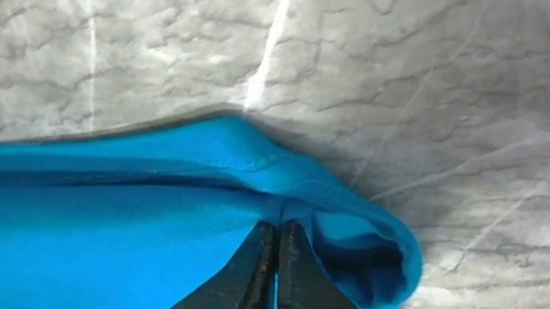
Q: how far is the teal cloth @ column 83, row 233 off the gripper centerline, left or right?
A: Left 0.060 metres
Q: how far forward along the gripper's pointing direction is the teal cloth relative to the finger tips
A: 0.009 metres
